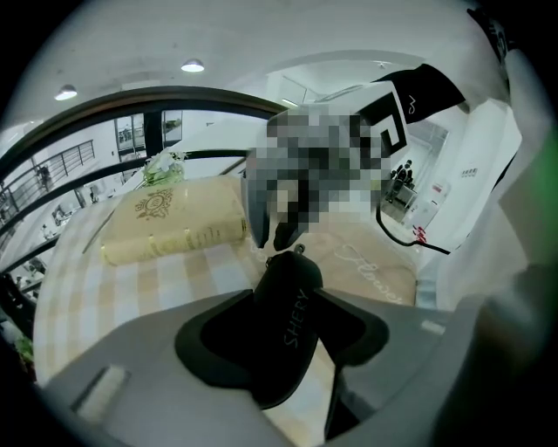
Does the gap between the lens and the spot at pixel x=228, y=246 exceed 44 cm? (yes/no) No
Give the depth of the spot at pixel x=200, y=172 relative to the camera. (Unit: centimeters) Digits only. 161.8
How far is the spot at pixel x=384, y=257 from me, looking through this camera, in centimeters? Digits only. 24.8
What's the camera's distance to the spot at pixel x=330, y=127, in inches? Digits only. 2.9
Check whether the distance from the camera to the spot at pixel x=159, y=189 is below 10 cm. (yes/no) No
